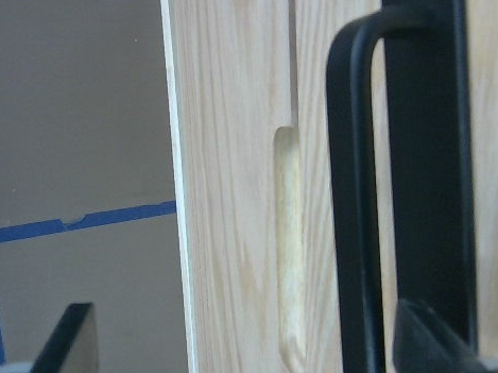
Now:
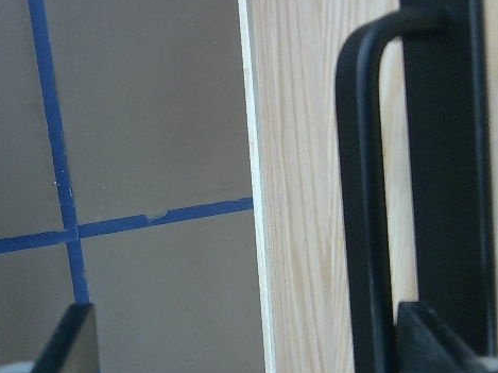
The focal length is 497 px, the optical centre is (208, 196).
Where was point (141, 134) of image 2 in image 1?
[56, 133]
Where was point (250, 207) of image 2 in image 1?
[172, 211]
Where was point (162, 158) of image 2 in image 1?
[79, 160]
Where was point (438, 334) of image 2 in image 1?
on the gripper
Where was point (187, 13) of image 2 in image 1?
[105, 7]
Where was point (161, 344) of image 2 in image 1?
hidden
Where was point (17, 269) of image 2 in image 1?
out of view
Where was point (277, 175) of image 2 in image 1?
[198, 179]
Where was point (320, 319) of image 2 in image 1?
[239, 326]
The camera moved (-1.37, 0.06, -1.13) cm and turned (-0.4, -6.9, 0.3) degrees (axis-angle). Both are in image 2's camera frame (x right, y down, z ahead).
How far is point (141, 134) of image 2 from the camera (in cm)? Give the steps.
Match in image 1: (56, 133)
Lens distortion: small
With the camera's turn undone = (56, 133) rotated by (0.4, 6.9, -0.3) degrees = (119, 132)
Disparity in x = 119 − 141 = -22 px
Pixels from centre = 119 − 208 = -89 px
Depth = (focal length × move right − pixels from centre × move ahead) ÷ disparity = (497 × (-1.37) − (-89) × (-1.13)) ÷ (-22) = (-680.89 − 100.57) ÷ (-22) = -781.46 ÷ (-22) = 35.5 cm
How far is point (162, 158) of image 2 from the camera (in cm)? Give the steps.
Match in image 1: (79, 160)
Lens distortion: small
With the camera's turn undone = (79, 160) rotated by (0.4, 6.9, -0.3) degrees = (141, 158)
Disparity in x = 141 − 162 = -21 px
Pixels from centre = 141 − 208 = -67 px
Depth = (focal length × move right − pixels from centre × move ahead) ÷ disparity = (497 × (-1.37) − (-67) × (-1.13)) ÷ (-21) = (-680.89 − 75.71) ÷ (-21) = -756.6 ÷ (-21) = 36.0 cm
